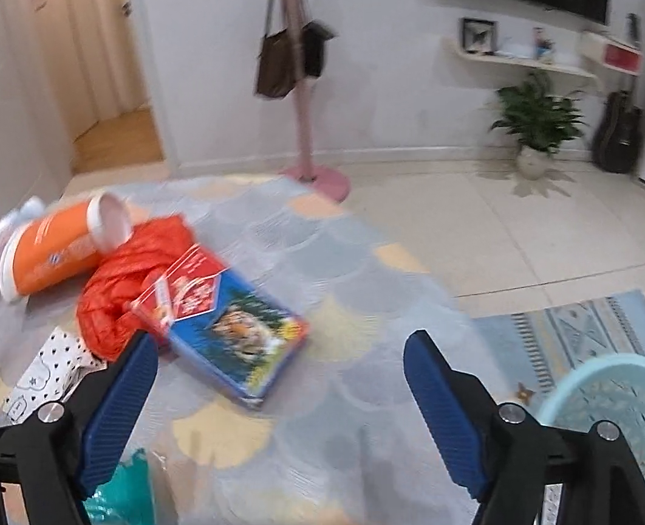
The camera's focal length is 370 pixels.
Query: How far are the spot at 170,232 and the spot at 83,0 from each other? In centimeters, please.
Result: 308.2
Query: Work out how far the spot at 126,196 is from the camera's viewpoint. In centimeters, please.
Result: 34.7
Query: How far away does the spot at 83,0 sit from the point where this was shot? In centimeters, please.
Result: 189.6
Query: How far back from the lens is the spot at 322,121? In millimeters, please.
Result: 1651
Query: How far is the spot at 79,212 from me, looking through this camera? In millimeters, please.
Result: 234
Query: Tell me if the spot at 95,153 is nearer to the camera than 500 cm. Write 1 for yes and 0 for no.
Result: 1
